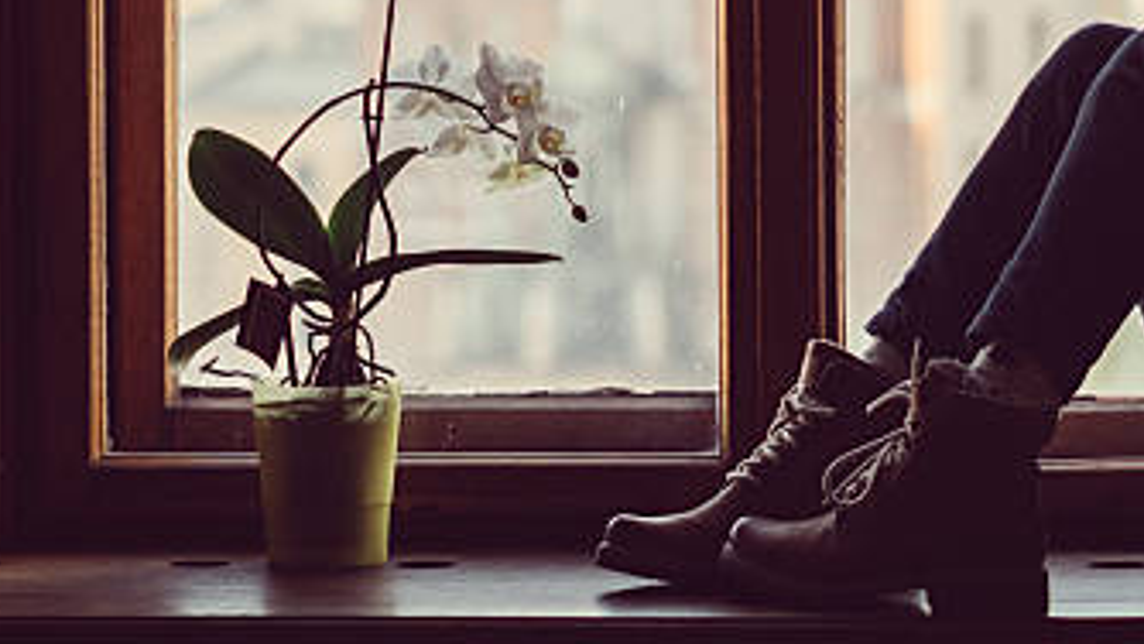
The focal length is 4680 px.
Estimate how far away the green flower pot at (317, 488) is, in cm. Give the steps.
Endpoints: (327, 387), (327, 571)
Real size ≈ 16.8 cm
Apparent size = 571 - 387 = 184 px
Depth = focal length · real size / apparent size = 4680 · 16.8 / 184 = 427.3 cm
